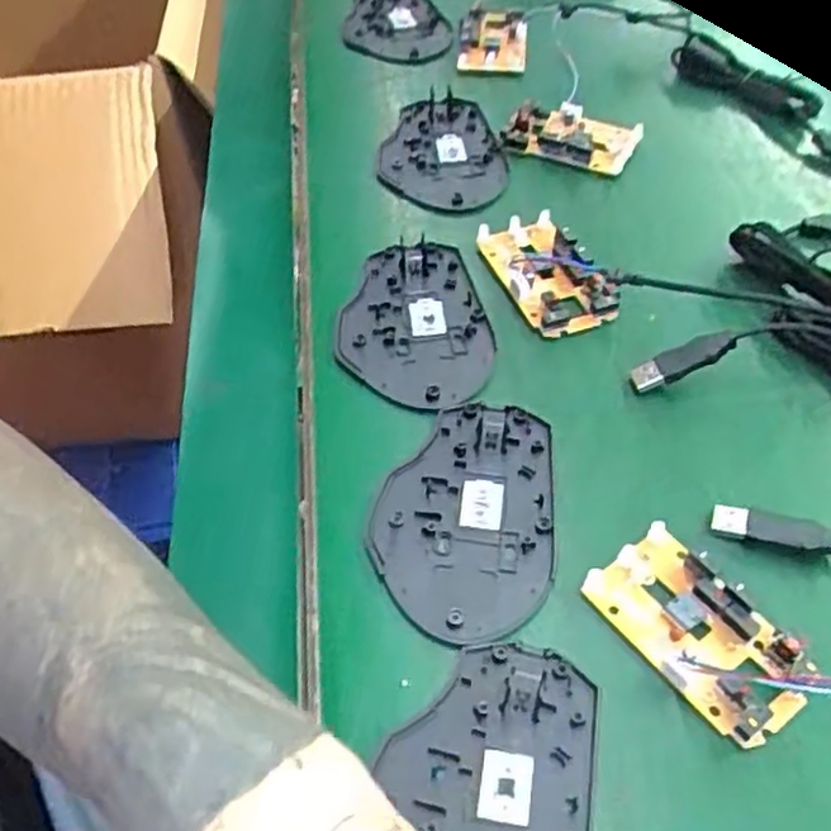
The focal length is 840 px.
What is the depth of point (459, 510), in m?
0.339
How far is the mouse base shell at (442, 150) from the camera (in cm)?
51.0
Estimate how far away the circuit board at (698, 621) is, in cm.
30.5
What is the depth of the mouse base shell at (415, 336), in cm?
41.3
